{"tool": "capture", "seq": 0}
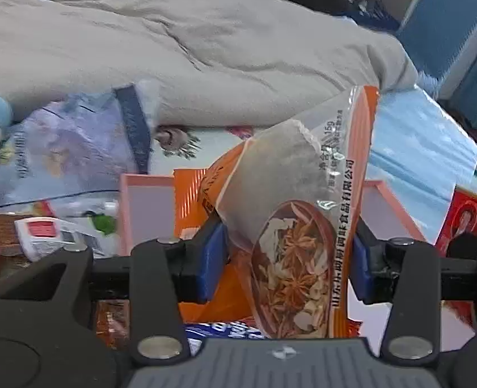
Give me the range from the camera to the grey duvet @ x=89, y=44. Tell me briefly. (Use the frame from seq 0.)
67.8 cm, roughly.
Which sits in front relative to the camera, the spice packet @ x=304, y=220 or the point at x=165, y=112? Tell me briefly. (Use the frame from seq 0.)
The spice packet @ x=304, y=220, it seems.
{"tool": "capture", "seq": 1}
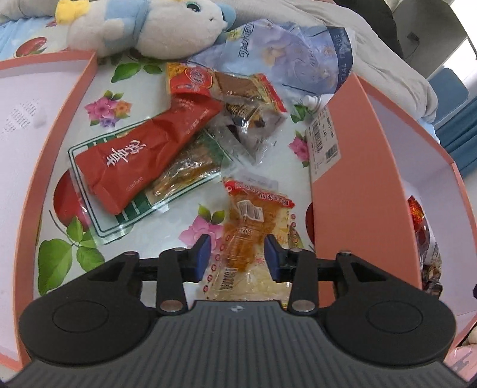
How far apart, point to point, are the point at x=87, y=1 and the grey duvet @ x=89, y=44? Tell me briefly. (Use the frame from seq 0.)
Just about 23.4 cm.
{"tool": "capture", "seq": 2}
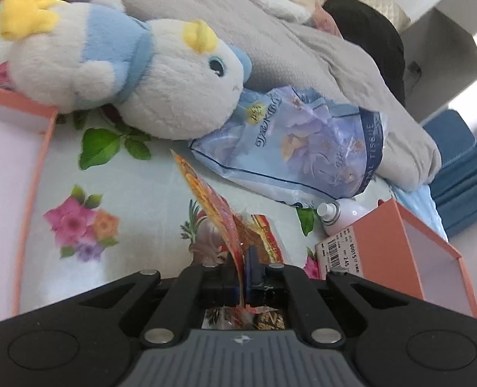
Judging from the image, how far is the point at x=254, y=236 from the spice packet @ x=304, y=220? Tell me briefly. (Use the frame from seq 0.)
It comes to 2.0 cm.
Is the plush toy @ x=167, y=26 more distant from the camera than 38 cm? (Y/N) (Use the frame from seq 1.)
N
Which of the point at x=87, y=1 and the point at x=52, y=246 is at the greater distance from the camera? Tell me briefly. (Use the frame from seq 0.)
The farther one is the point at x=87, y=1.
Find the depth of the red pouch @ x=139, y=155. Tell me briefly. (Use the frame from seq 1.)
Maybe 17.6 cm.
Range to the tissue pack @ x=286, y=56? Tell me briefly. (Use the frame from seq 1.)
29.6 cm from the camera.
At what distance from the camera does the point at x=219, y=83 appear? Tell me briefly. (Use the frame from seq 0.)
The camera is 72.1 cm from the point at x=219, y=83.
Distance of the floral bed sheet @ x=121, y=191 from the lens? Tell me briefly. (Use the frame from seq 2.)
Roughly 22.1 cm.
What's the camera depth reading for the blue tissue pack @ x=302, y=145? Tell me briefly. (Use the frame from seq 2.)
The depth is 33.5 cm.
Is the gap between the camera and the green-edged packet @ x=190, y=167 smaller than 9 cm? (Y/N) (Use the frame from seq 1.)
N
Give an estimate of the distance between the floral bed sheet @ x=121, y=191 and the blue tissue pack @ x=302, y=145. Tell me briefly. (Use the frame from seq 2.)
21.5 cm or so.
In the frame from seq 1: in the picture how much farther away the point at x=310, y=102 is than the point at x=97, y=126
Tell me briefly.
The gap is 9.8 cm.
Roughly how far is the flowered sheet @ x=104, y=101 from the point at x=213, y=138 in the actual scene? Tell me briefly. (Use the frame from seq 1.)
Roughly 14.3 cm in a straight line.
